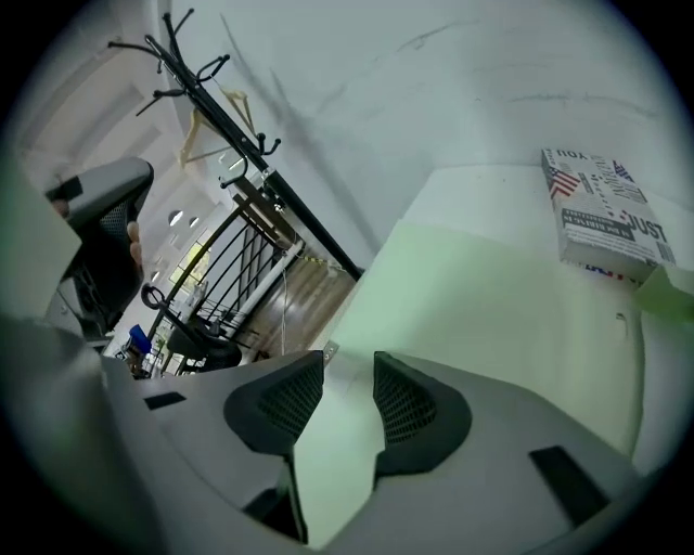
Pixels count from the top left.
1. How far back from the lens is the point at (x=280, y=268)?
6.9 feet.
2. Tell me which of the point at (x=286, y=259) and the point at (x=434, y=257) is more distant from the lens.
The point at (x=286, y=259).
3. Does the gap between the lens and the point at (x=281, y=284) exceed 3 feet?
Yes.
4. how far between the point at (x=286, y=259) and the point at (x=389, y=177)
6.3 feet.
